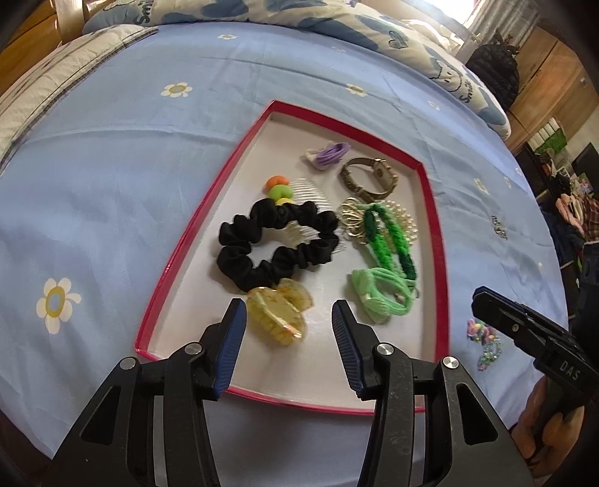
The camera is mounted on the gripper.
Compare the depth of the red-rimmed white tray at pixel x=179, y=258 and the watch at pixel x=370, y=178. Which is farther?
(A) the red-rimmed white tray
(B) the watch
B
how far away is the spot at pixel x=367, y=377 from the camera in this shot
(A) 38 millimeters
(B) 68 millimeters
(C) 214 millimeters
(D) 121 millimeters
B
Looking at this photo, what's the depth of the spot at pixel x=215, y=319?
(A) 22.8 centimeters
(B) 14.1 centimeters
B
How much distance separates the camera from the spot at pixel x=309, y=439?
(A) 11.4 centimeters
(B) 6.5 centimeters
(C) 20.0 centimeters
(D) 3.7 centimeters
A
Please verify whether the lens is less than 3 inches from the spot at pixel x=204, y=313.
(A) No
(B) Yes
A
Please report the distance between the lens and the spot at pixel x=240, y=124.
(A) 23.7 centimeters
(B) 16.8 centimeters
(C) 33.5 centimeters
A
